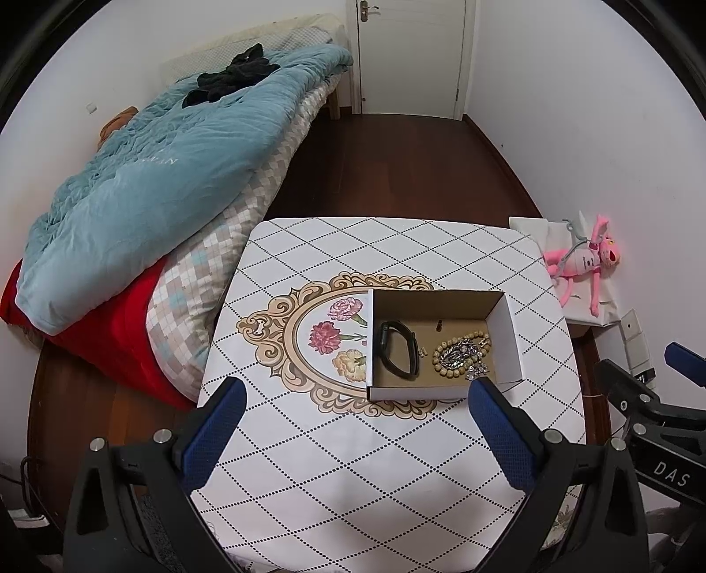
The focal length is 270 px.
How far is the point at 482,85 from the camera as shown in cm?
132.6

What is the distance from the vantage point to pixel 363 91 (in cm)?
168.1

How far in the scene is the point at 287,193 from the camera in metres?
1.26

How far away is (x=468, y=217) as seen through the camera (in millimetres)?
1147

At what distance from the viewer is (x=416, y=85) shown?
1596 millimetres

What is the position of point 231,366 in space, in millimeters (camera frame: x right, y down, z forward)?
(-174, 94, 342)

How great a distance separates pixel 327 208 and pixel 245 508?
1164 millimetres

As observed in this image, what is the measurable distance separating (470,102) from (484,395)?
239.6cm

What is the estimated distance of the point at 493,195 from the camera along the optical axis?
1.25 m

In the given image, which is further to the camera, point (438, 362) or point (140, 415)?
point (140, 415)

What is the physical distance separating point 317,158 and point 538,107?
1.27 meters

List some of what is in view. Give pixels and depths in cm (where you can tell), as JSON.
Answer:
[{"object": "smooth printed tablecloth", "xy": [375, 463], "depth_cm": 27.5}, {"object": "bench", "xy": [335, 463], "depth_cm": 27.6}, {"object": "black matt rubbery watch band", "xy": [399, 348]}, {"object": "bead bracelet", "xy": [459, 355]}, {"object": "matt cardboard box", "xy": [503, 335], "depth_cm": 31.0}]

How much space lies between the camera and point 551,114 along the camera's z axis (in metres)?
0.74

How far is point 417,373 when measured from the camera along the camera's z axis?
1.083 ft

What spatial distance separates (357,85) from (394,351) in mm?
2163

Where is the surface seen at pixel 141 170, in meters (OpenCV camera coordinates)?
(-0.395, -0.237, 0.338)

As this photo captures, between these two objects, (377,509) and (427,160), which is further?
(427,160)

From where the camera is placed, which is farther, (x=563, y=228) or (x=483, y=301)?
(x=563, y=228)
